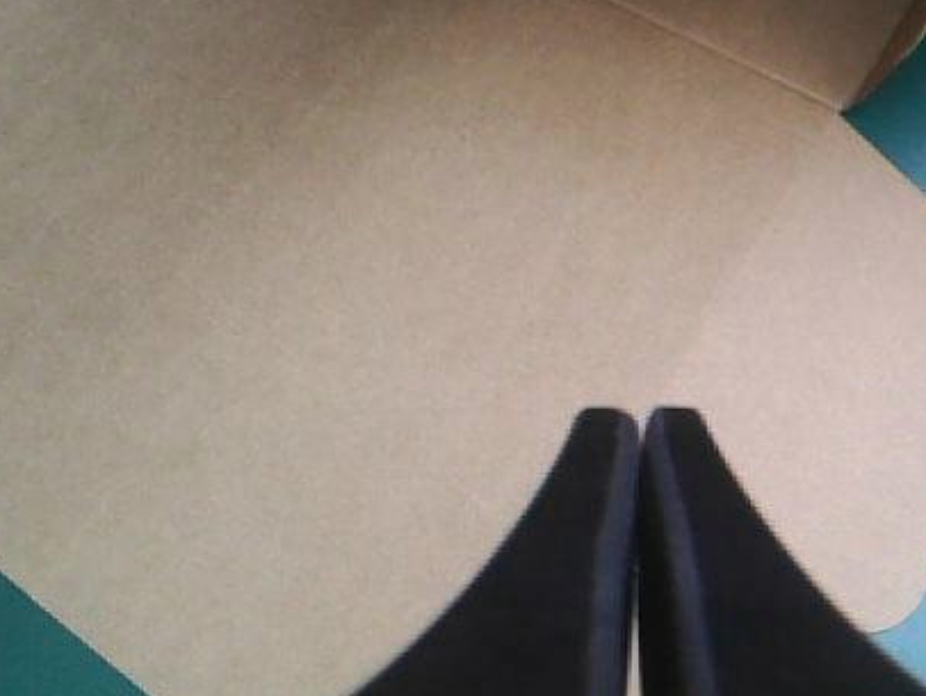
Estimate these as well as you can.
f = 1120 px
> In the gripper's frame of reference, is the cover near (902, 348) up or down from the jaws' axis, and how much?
You'd move 4.3 in down.
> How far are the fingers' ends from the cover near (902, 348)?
Around 10.7 in to the cover near (902, 348).
